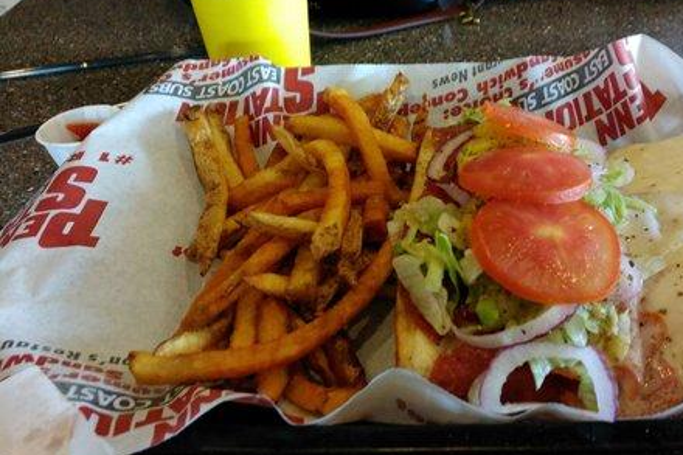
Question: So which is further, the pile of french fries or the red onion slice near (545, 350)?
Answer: Comparing the pile of french fries with the red onion slice near (545, 350), the object at greater depth is the pile of french fries.

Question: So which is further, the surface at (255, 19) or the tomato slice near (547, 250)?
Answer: Comparing the surface at (255, 19) with the tomato slice near (547, 250), the object at greater depth is the surface at (255, 19).

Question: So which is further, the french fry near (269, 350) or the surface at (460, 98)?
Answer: Comparing the french fry near (269, 350) with the surface at (460, 98), the object at greater depth is the surface at (460, 98).

